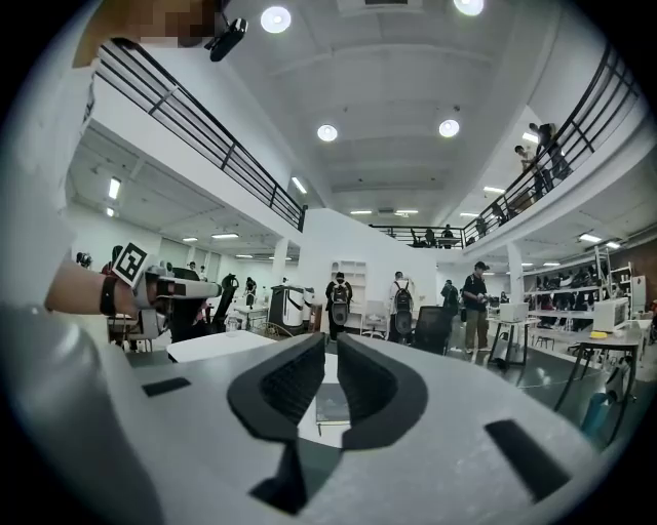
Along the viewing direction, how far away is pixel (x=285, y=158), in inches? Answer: 172.8
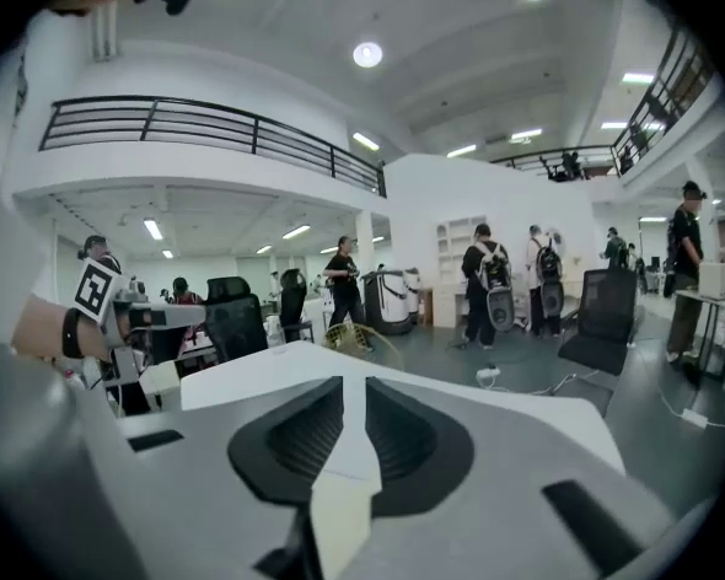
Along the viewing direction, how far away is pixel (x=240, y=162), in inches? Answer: 72.5
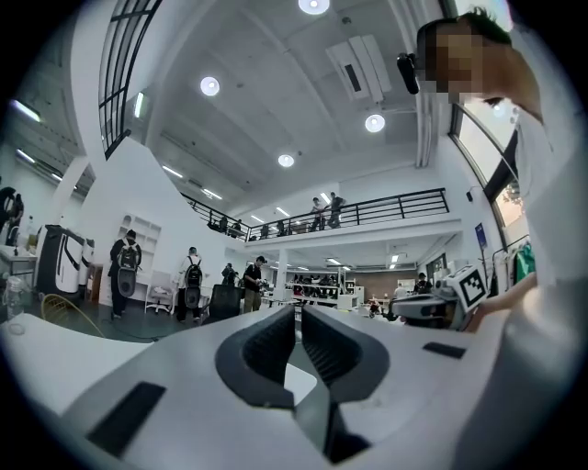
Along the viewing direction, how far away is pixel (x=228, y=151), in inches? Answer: 202.4
